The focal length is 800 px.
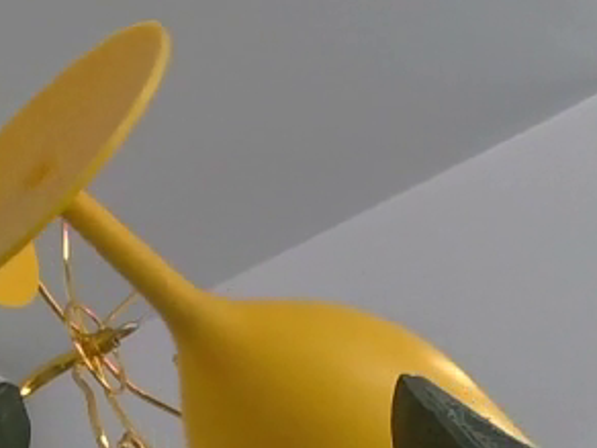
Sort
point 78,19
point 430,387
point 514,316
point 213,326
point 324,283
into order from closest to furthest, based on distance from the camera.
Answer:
point 430,387
point 213,326
point 78,19
point 514,316
point 324,283

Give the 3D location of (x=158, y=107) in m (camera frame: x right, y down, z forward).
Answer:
(-0.142, -0.117, 0.814)

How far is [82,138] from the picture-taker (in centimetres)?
14.5

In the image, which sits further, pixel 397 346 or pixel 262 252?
pixel 262 252

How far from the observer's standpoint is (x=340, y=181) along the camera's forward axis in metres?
1.013

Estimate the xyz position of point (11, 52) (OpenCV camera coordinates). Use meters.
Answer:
(-0.253, -0.151, 0.700)

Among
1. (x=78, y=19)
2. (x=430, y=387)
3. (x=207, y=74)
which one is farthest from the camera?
(x=207, y=74)

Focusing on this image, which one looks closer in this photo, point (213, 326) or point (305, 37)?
point (213, 326)

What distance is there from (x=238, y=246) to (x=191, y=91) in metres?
0.286

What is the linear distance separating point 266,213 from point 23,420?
0.880 metres

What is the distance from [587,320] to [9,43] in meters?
0.691

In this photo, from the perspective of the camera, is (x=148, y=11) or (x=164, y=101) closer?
(x=148, y=11)

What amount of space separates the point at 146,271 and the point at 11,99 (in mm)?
631

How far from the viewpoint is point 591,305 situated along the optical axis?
952mm

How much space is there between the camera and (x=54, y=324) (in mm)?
1022

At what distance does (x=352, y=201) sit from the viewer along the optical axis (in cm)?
105.8

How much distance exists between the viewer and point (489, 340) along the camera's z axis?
0.960 meters

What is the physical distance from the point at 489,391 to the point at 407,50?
1.293 feet

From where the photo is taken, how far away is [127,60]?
0.156 m

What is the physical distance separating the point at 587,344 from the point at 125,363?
58.7cm

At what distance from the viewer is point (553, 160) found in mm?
1057

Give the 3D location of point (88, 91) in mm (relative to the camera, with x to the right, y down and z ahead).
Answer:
(-42, -26, 161)

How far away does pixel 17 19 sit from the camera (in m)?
0.679
